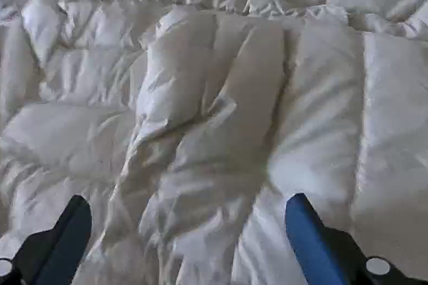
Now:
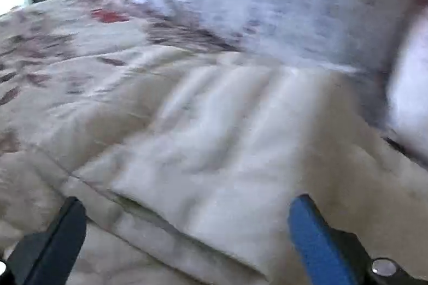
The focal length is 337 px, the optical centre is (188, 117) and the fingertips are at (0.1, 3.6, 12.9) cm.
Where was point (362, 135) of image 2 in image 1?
out of view
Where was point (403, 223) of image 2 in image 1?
[353, 68]
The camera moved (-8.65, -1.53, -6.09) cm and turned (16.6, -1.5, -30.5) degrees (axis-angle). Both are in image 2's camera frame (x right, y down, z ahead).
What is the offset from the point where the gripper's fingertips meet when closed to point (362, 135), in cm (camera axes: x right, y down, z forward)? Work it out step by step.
In image 1: out of view, so can't triangulate
Depth ≈ 29.2 cm
Right of the camera ≈ 16.7 cm
Down from the camera ≈ 1.7 cm
Offset = (right, down, depth) − fingertips = (16.7, 1.7, 29.2) − (0.1, 3.6, 12.9) = (16.6, -1.9, 16.3) cm
Between the fingers? no
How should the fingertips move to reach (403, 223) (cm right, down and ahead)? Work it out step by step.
In image 1: (353, 68)
Lens distortion: too large to triangulate
Depth ≈ 19.5 cm
Right of the camera ≈ 15.3 cm
Down from the camera ≈ 7.5 cm
Offset = (right, down, depth) − fingertips = (15.3, 7.5, 19.5) − (0.1, 3.6, 12.9) = (15.2, 3.9, 6.6) cm
Between the fingers? no
